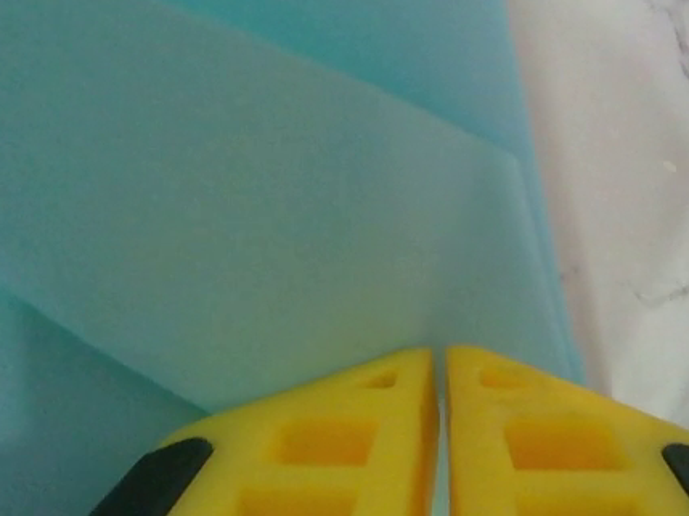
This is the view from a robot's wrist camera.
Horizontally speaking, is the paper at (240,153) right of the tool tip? no
